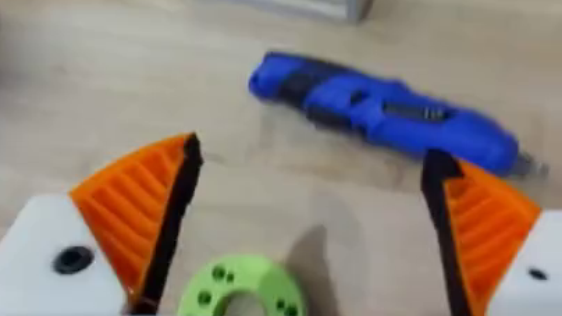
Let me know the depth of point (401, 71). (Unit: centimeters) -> Approximately 41.2 cm.
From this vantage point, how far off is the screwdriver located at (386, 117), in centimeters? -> About 35.6 cm.
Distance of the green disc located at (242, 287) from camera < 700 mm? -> yes
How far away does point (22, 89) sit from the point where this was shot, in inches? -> 18.4 in, roughly.
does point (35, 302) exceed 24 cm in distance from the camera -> no
